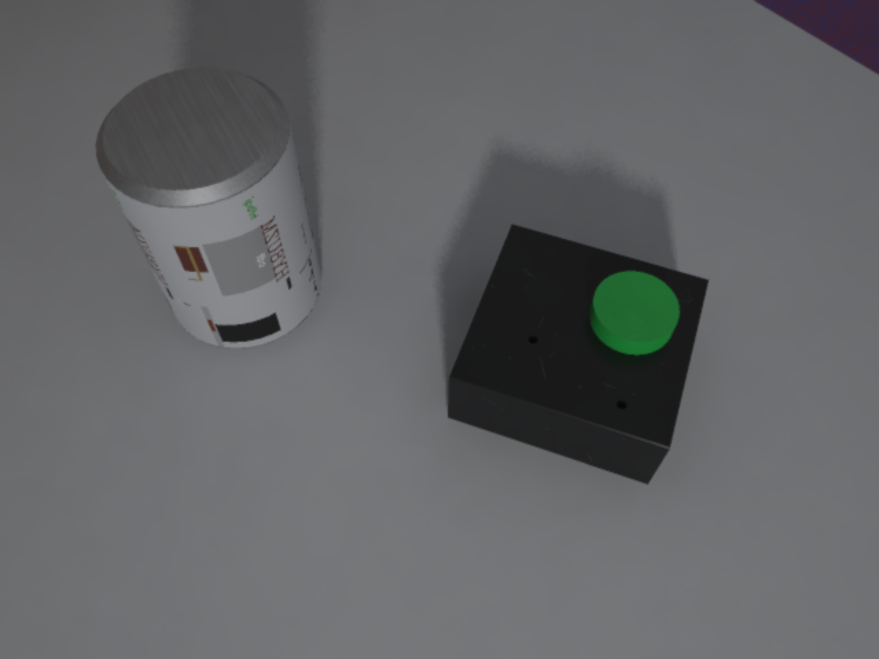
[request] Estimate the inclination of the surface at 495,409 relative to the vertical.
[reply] 0°
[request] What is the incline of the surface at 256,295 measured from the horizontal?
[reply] 90°
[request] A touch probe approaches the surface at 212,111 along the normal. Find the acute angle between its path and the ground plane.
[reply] 90°
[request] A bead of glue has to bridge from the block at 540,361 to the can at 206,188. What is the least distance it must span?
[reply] 8.1 cm
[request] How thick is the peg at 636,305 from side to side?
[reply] 3.6 cm
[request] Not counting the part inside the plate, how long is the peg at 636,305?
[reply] 1.0 cm
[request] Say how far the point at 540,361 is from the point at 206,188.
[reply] 14.9 cm
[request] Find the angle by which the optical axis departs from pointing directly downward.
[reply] 32°
